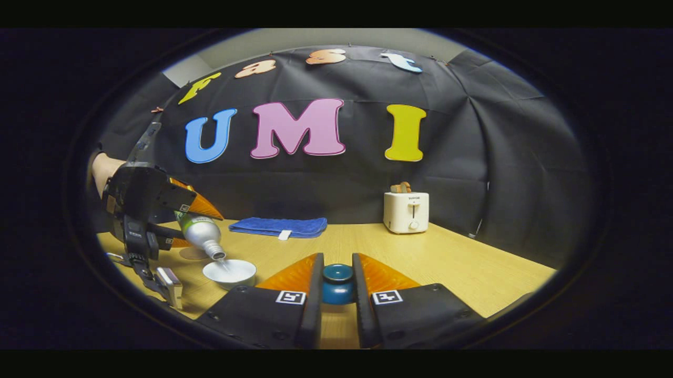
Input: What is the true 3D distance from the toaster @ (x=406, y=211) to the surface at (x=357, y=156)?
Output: 30.0 centimeters
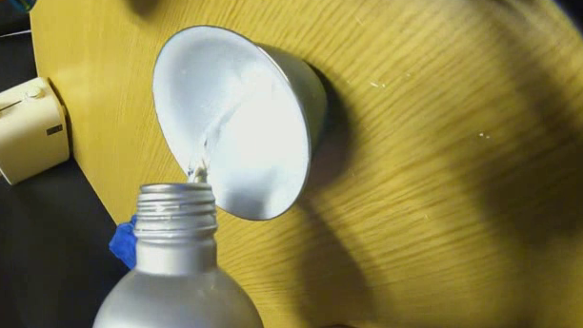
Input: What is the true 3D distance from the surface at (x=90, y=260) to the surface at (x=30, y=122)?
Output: 30.4 centimeters
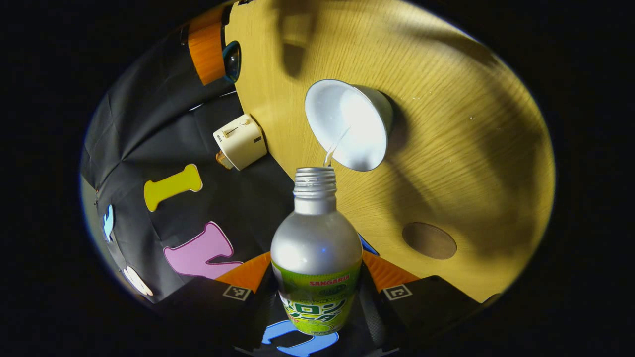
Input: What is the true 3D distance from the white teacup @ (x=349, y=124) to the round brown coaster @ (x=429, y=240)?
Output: 22.5 centimeters
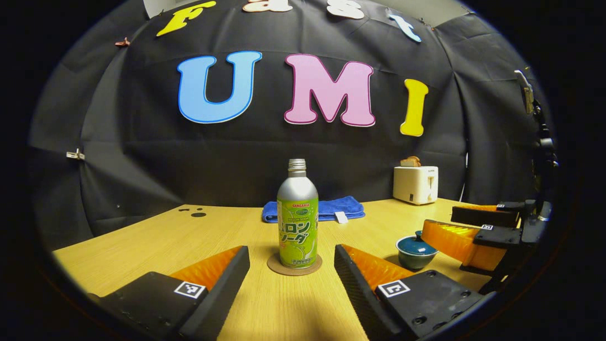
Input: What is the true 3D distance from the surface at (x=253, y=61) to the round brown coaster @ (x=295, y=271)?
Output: 69.1 centimeters
